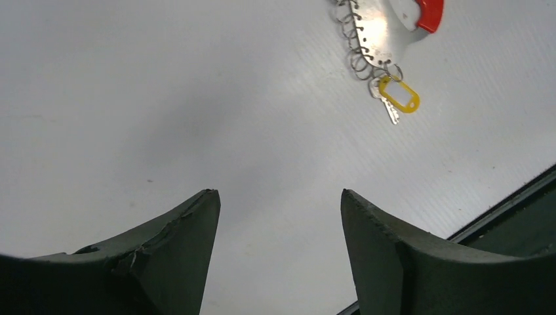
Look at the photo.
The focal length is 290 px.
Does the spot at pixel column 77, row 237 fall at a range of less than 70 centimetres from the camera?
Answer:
yes
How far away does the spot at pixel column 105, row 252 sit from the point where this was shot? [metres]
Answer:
0.067 metres, roughly.
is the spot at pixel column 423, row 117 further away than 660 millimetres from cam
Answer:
no
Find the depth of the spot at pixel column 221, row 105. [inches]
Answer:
Roughly 11.4 inches.
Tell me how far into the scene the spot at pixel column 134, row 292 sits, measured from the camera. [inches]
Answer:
Depth: 2.6 inches.
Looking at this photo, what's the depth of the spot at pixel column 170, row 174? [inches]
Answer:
About 12.2 inches from the camera.
